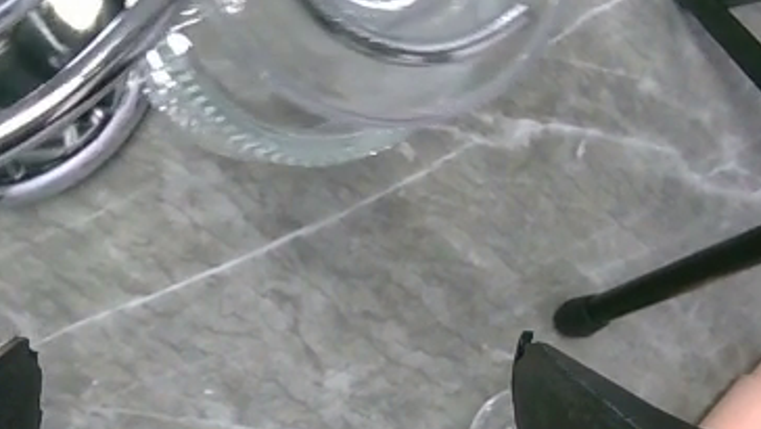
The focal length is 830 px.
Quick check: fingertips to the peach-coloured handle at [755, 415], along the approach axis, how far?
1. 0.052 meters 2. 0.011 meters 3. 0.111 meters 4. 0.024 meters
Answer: 3
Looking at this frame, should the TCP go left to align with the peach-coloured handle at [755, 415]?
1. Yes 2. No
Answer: 2
